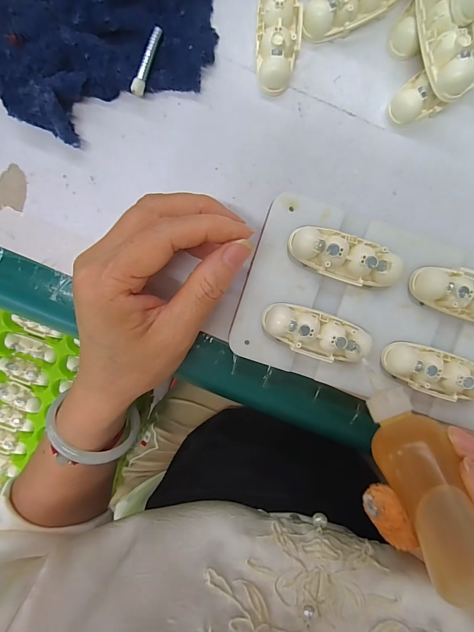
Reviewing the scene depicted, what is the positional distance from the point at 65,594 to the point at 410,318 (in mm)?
249

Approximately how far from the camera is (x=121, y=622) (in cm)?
17.8

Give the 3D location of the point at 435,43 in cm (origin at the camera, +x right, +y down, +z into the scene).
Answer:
(10.4, -14.3, 18.0)

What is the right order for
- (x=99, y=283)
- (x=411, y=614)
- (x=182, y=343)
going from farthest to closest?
(x=411, y=614) > (x=182, y=343) > (x=99, y=283)

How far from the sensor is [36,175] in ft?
0.696

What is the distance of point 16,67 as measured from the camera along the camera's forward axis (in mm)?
189

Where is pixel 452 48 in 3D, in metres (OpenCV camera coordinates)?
(0.111, -0.138, 0.177)

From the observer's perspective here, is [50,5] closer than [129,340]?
No

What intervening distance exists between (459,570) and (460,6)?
26.2 cm

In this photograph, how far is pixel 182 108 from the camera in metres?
0.208

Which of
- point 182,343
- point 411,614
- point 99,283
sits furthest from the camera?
point 411,614

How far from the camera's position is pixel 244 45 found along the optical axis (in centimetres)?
20.4

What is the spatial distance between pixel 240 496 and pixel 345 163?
273 millimetres

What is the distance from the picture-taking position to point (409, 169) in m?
0.212

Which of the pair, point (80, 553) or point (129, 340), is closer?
point (129, 340)

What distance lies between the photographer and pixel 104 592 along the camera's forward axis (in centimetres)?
19.3

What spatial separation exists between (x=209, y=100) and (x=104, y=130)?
0.066 m

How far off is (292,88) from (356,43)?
46 mm

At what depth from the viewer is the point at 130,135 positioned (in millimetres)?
210

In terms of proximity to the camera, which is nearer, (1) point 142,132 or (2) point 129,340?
(2) point 129,340

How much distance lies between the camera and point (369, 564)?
0.209 meters

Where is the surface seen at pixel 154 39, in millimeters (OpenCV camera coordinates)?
(-47, -157, 194)

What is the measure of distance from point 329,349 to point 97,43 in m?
0.215
